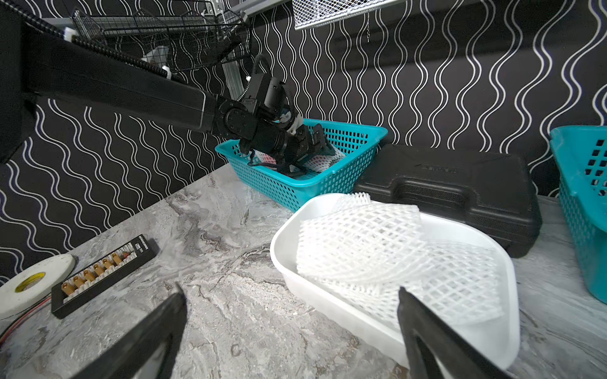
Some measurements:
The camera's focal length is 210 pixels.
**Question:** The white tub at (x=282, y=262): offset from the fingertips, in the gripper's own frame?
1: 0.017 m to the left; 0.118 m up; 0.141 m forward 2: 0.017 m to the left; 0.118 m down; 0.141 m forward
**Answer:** 2

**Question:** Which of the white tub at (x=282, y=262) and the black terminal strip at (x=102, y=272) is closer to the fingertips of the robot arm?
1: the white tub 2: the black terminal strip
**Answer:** 1

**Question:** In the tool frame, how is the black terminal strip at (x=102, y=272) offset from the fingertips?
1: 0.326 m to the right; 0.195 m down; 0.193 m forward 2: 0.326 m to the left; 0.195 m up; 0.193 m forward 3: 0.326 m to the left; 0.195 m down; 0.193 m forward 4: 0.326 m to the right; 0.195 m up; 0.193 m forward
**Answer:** 3

